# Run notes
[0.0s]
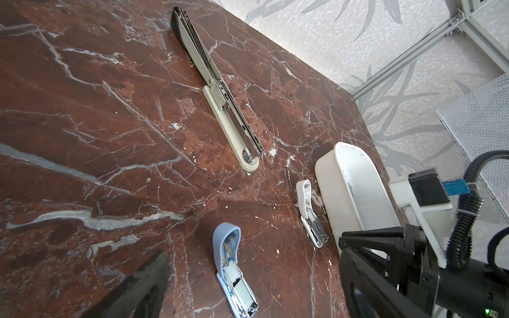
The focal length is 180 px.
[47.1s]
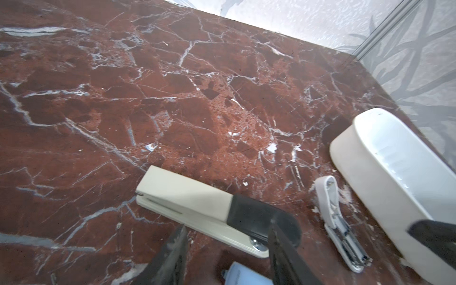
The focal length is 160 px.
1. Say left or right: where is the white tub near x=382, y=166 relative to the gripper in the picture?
right
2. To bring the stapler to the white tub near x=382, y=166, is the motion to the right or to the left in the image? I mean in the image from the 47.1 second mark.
right
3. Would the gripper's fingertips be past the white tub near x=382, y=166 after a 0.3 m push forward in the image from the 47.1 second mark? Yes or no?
Yes.
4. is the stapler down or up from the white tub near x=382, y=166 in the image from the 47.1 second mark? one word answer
down
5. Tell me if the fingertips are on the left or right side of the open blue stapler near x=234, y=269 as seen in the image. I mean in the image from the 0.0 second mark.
right
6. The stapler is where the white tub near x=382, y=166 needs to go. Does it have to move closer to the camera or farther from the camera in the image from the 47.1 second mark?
closer
